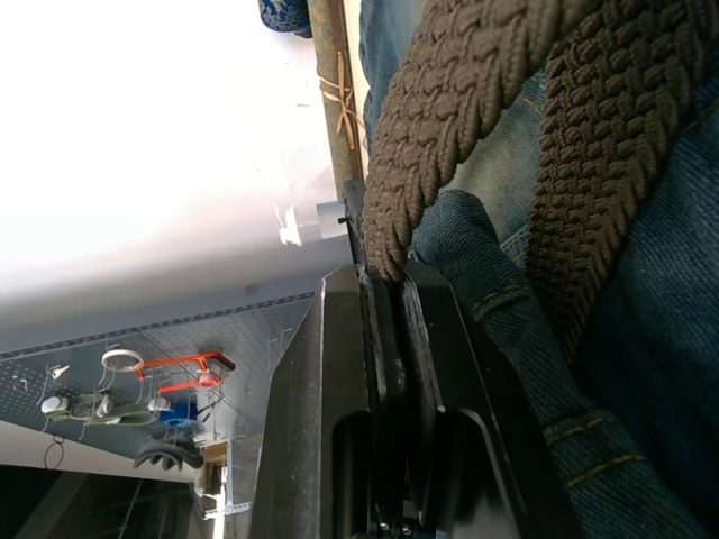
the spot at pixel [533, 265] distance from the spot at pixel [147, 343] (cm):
98
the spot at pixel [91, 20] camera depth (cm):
56
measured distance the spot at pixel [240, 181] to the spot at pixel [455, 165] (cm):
82
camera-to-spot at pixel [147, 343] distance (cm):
94
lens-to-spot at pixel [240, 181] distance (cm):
84
